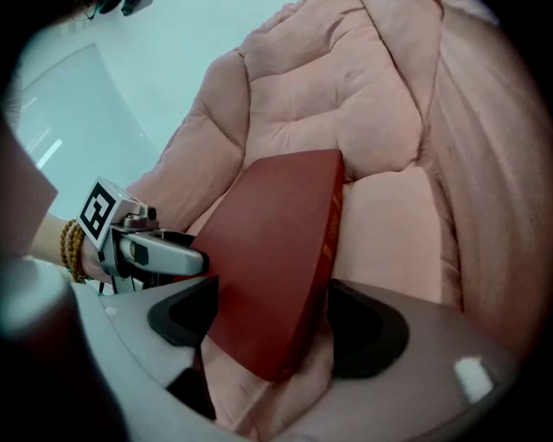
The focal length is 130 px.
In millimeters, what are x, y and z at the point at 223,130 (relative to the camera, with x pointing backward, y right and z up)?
(-293, -136, 228)

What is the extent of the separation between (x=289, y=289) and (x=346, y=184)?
169 mm

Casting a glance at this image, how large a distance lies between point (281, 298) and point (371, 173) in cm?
18.6

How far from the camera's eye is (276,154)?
0.254 meters

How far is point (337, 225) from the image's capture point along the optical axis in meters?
0.123

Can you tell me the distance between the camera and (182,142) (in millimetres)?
250

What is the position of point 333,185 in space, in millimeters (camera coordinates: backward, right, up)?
(-131, 62, 35)

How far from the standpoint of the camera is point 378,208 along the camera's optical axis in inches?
4.01

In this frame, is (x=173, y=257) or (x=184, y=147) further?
(x=184, y=147)

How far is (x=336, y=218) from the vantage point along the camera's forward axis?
122 millimetres

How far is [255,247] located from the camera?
0.119m

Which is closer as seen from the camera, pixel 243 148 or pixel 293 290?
pixel 293 290

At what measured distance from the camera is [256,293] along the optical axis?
0.297 ft

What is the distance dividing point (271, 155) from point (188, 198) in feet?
0.630

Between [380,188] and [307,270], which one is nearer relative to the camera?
[307,270]

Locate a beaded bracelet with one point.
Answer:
[70, 251]

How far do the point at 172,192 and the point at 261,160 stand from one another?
7.48 inches

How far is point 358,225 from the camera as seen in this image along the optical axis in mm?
110
